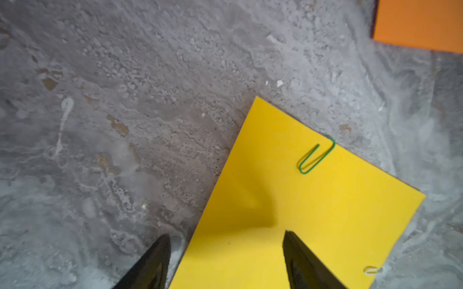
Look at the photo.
Input: Does a band rising from the image's bottom edge touch the green paperclip at pixel (304,173) before it touches the orange document at pixel (415,23)?
Output: yes
Input: Which way, left or right, is the correct direction to pan the camera to centre the orange document at pixel (415,23)?
Output: right
Input: Turned upside down by a half turn, would the image show the orange document at pixel (415,23) in its left half?
Output: yes
